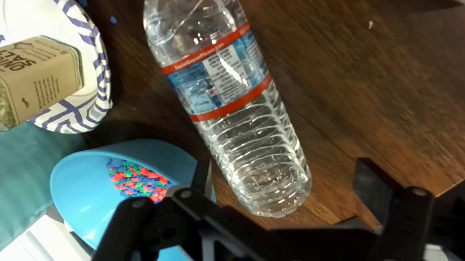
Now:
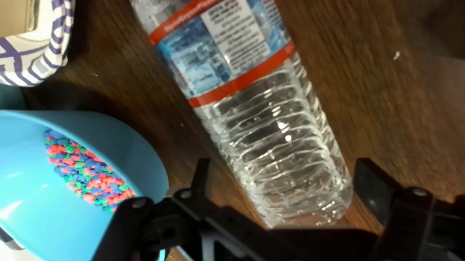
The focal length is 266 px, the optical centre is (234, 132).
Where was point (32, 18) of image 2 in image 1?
[80, 78]
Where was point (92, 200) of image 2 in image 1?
hidden
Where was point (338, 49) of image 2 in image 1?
[319, 33]
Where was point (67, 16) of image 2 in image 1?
[106, 70]
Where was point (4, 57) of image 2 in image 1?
[67, 114]
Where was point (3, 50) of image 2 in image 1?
[65, 109]
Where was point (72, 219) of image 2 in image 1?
hidden
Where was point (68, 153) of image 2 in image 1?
[128, 177]
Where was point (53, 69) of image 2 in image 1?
[104, 112]
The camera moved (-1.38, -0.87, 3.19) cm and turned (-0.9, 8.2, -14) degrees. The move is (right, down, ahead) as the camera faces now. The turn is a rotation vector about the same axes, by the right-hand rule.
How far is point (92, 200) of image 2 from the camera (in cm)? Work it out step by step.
Same point in image 1: hidden, so can't triangulate
Estimated depth ≈ 28.3 cm
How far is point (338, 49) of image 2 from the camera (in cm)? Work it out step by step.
Same point in image 1: (319, 33)
Lens distortion: small
With the camera's turn undone = (319, 33) rotated by (0.9, -8.2, 14) degrees = (300, 51)
Disparity in x = 300 − 338 = -38 px
Pixels from centre = 300 − 234 = 66 px
Depth = (focal length × move right − pixels from centre × move ahead) ÷ disparity = (266 × (-1.38) − 66 × 3.19) ÷ (-38) = (-367.08 − 210.54) ÷ (-38) = -577.62 ÷ (-38) = 15.2 cm
